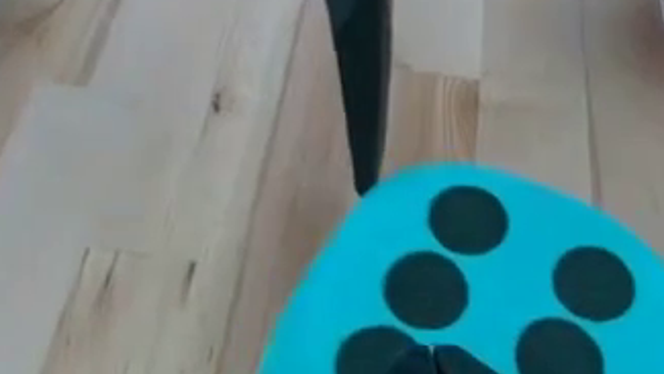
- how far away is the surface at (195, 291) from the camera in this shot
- 220 mm.
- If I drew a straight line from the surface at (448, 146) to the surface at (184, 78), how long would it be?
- 108 mm.
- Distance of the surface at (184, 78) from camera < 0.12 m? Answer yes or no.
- No.
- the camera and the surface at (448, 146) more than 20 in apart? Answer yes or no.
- No.
